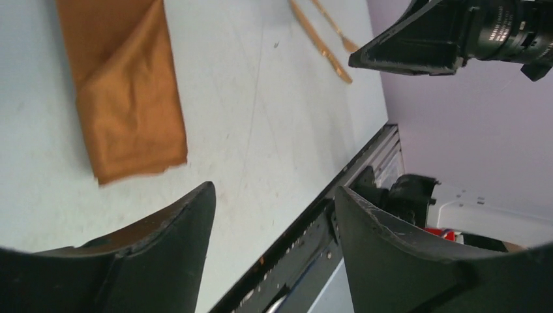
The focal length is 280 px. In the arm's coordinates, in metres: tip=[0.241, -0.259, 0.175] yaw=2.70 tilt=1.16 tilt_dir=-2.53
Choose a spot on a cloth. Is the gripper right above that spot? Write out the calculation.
Cloth: at (114, 29)
Spot straight below the gripper: (142, 182)
Gap right in the image ~ -0.033 m
Gap up in the image ~ 0.127 m
Image right, in the arm's axes = (cos(yaw), sin(yaw)) = (cos(2.70), sin(2.70)) = (-0.904, 0.427)
Image up, in the arm's axes = (-sin(yaw), cos(yaw)) = (-0.427, -0.904)
Move = gap right * image right + gap up * image up = -0.033 * (-0.904, 0.427) + 0.127 * (-0.427, -0.904) = (-0.024, -0.129) m
Goal = tip + move = (0.241, -0.259) + (-0.024, -0.129) = (0.217, -0.388) m
Distance to move = sqrt((-0.024)**2 + (-0.129)**2) = 0.131 m
Lined up (within 0.02 m)? 0.131 >= 0.02, so no
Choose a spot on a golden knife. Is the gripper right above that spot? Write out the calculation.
Golden knife: at (319, 44)
Spot straight below the gripper: (142, 182)
Gap right in the image ~ 0.292 m
Gap up in the image ~ 0.229 m
Image right, in the arm's axes = (cos(yaw), sin(yaw)) = (cos(2.70), sin(2.70)) = (-0.904, 0.427)
Image up, in the arm's axes = (-sin(yaw), cos(yaw)) = (-0.427, -0.904)
Move = gap right * image right + gap up * image up = 0.292 * (-0.904, 0.427) + 0.229 * (-0.427, -0.904) = (-0.362, -0.082) m
Goal = tip + move = (0.241, -0.259) + (-0.362, -0.082) = (-0.121, -0.341) m
Distance to move = sqrt((-0.362)**2 + (-0.082)**2) = 0.371 m
Lined up (within 0.02 m)? 0.371 >= 0.02, so no
